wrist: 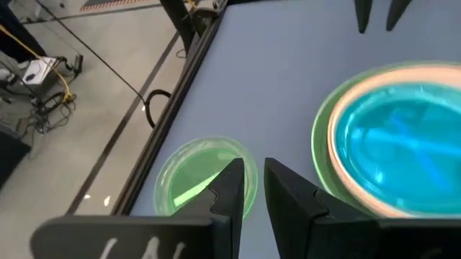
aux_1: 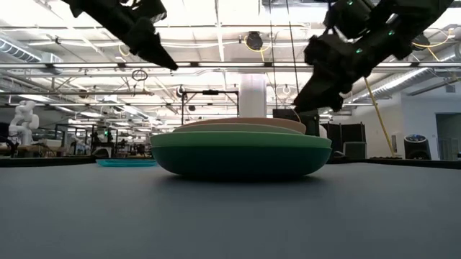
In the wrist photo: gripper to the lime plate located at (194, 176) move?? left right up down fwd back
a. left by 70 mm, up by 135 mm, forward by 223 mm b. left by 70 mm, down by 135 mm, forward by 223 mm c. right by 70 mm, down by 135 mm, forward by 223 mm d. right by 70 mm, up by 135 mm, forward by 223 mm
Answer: b
